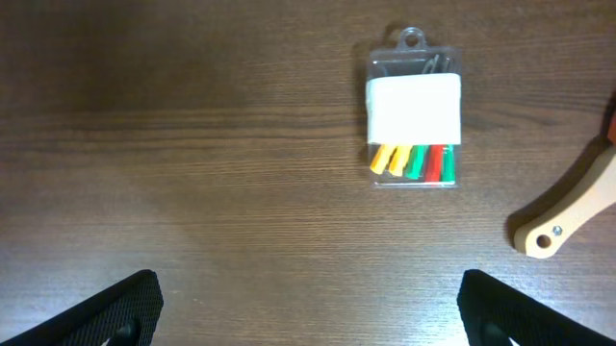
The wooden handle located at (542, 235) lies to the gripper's right.
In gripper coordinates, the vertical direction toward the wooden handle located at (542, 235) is down.
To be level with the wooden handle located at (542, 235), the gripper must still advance 13 cm.
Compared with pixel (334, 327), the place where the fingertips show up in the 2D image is higher.
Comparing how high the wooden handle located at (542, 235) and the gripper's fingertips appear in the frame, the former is higher.
